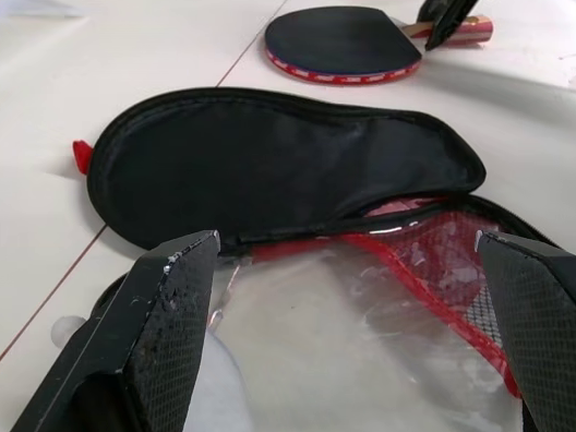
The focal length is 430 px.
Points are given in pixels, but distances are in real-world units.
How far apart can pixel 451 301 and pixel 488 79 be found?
292 millimetres

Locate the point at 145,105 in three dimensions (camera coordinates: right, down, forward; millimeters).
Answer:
(-111, -87, 341)

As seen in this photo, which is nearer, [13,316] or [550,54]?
[13,316]

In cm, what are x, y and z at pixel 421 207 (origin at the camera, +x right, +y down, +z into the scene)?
(8.7, -0.5, 27.7)

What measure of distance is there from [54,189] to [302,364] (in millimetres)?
199

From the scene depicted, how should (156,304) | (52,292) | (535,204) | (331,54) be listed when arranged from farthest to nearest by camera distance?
1. (331,54)
2. (535,204)
3. (52,292)
4. (156,304)

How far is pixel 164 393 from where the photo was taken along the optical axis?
0.07 m

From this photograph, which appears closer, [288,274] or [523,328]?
[523,328]

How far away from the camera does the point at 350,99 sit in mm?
383

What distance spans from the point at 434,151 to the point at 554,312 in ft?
0.89

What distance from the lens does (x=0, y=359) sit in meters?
0.21

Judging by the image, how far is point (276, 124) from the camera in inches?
13.28

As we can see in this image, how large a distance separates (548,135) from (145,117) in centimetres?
34.0

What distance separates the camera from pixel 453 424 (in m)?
0.20

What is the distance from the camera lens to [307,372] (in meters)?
0.21

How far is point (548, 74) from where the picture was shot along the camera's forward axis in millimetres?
446

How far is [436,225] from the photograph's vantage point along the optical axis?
0.901 feet

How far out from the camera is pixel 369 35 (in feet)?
1.48

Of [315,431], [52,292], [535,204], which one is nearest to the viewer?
[315,431]

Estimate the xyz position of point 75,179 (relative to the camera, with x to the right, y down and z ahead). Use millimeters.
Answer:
(-143, -25, 295)

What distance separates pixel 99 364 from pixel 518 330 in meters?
0.07

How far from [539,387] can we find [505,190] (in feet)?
0.88

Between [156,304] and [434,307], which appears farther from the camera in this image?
[434,307]
